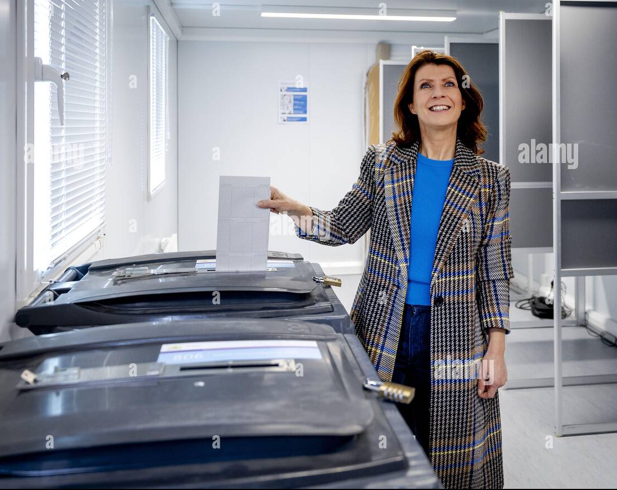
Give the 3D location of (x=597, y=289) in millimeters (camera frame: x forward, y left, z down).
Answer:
(4478, -1912, 292)

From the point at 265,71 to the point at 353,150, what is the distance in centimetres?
117

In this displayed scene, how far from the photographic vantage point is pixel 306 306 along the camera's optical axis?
1322 millimetres

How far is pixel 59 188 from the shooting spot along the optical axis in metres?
1.99

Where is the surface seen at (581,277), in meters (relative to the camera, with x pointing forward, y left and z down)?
(4.49, -1.81, 0.22)

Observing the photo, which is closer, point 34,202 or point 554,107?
point 34,202

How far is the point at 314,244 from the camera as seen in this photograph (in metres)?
6.70

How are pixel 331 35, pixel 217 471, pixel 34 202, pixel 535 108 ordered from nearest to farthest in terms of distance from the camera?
1. pixel 217 471
2. pixel 34 202
3. pixel 535 108
4. pixel 331 35

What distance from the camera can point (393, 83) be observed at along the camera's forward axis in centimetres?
583

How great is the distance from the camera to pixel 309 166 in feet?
22.2

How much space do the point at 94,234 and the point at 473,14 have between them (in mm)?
4097

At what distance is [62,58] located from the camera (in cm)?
205

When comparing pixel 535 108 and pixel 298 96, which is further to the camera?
pixel 298 96

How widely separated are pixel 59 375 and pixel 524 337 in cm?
392

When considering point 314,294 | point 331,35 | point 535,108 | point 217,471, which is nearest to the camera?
point 217,471

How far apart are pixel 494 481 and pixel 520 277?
4.31m

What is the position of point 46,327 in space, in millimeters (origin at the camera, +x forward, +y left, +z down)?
(1267, 494, 157)

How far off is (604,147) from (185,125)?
4.57 metres

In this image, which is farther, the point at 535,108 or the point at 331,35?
the point at 331,35

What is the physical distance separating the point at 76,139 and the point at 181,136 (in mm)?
4426

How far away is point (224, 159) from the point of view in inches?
263

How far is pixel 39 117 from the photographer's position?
1802 mm

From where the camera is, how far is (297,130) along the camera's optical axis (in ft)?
22.1
